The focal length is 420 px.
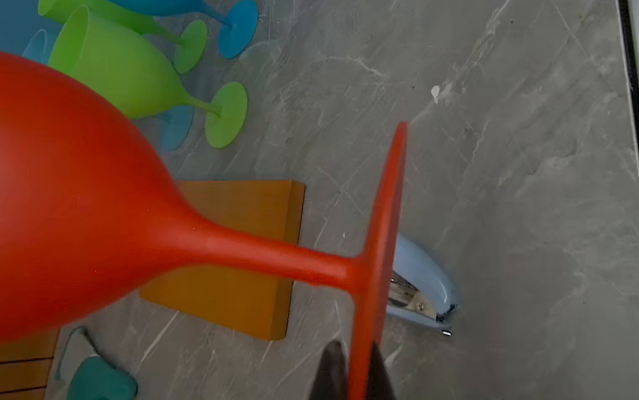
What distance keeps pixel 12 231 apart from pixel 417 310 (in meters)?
0.223

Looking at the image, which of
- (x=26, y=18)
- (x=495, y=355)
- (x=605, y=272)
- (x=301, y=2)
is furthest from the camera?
(x=26, y=18)

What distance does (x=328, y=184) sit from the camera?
36.4 centimetres

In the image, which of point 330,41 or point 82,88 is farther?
point 330,41

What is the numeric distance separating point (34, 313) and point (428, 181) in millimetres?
243

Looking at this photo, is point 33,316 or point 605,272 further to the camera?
point 605,272

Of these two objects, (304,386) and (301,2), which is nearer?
(304,386)

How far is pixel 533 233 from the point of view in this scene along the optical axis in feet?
0.818

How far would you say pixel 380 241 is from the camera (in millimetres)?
85

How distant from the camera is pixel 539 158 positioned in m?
0.250

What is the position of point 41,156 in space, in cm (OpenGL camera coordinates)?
(-6.2, 1.0, -10.0)

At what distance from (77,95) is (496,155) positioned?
24.0 cm

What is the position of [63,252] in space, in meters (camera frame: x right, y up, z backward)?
(-0.058, -0.010, -0.104)

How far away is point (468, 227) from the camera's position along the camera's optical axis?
0.906ft

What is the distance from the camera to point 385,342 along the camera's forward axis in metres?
0.307

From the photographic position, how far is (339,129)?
365 mm

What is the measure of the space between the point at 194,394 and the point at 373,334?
15.68 inches

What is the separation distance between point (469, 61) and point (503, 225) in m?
0.113

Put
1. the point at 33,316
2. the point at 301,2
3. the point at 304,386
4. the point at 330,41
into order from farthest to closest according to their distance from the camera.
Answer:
the point at 301,2, the point at 330,41, the point at 304,386, the point at 33,316

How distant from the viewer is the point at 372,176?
0.335 m

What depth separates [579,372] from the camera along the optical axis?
0.228m

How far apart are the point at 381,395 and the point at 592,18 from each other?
264 mm

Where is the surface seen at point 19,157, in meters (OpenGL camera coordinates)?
(-0.066, 0.010, -0.098)
